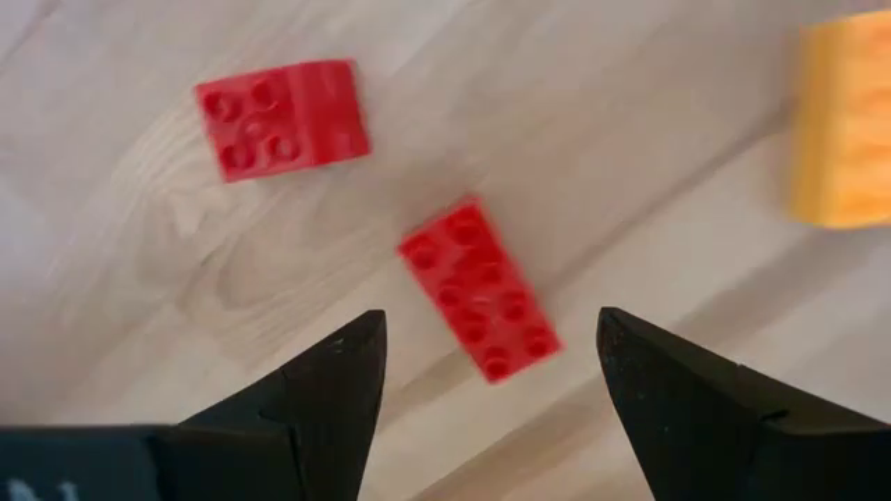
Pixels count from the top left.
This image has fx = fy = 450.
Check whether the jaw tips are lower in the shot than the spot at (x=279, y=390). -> No
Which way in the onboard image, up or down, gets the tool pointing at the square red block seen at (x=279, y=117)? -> Up
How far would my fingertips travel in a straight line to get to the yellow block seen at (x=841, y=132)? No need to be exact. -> 13 centimetres
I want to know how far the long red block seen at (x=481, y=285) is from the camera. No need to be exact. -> 16 centimetres
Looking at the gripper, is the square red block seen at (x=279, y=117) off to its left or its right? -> Left
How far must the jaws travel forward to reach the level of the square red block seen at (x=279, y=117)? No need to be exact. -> 5 centimetres
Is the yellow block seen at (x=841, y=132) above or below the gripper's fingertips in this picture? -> Above
